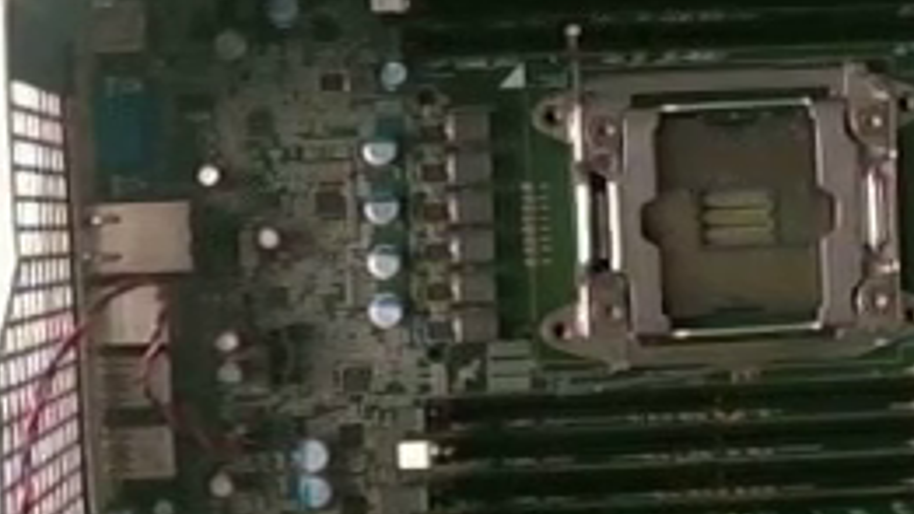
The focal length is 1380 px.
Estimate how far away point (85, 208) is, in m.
0.33
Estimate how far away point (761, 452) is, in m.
0.36
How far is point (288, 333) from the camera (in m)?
0.35
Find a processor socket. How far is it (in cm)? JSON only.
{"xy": [733, 190], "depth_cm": 35.8}
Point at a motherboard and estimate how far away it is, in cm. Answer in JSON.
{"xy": [726, 260], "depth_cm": 35.8}
